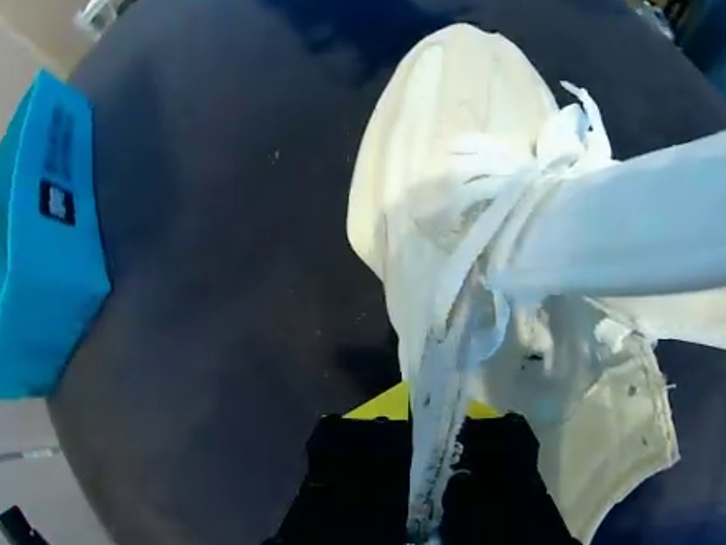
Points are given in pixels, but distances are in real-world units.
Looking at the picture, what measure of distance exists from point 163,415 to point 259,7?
46.5 centimetres

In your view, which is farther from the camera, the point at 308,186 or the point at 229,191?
the point at 229,191

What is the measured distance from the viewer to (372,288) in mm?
240

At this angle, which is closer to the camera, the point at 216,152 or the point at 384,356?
the point at 384,356

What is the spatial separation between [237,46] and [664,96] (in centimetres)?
44.7

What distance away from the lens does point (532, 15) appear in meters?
0.234

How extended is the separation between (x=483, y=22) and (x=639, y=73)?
156 millimetres

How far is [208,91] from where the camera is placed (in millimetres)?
318

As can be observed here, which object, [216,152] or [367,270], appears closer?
[367,270]

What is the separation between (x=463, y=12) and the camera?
0.253m

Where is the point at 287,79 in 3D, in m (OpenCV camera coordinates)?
(-0.079, -0.178, 0.289)

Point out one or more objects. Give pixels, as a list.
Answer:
- shoe (560,226)
- teal box (33,241)

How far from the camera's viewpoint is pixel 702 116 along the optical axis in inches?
6.99

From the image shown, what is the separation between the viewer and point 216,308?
27.3cm

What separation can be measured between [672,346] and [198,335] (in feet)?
1.236

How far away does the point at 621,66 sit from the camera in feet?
0.675

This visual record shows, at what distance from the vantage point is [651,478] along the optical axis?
16.0 centimetres

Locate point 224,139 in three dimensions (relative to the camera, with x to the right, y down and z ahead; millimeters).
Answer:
(-137, -122, 298)
